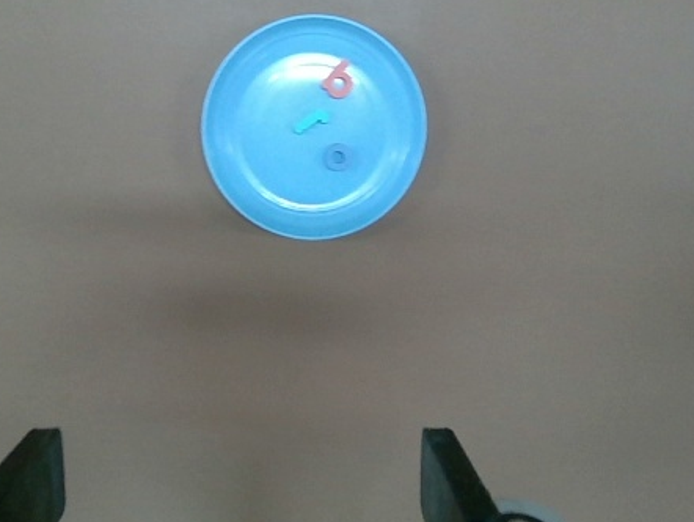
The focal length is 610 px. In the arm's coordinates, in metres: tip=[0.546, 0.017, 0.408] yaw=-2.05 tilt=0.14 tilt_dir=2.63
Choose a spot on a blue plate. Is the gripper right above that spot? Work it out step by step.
Blue plate: pixel (314, 121)
Going straight down, the gripper lands at: (272, 177)
Offset right in the image ≈ 0.039 m
Offset up in the image ≈ 0.050 m
Image right, in the arm's axes = (cos(yaw), sin(yaw)) = (cos(-2.05), sin(-2.05)) = (-0.461, -0.887)
Image up, in the arm's axes = (-sin(yaw), cos(yaw)) = (0.887, -0.461)
Move = offset right × image right + offset up × image up = 0.039 × (-0.461, -0.887) + 0.050 × (0.887, -0.461) = (0.026, -0.058) m
Target = tip + move = (0.546, 0.017) + (0.026, -0.058) = (0.572, -0.041) m
Distance to move = √(0.026² + (-0.058)²) = 0.064 m
Lined up (within 0.02 m)? 0.064 ≥ 0.02, so no
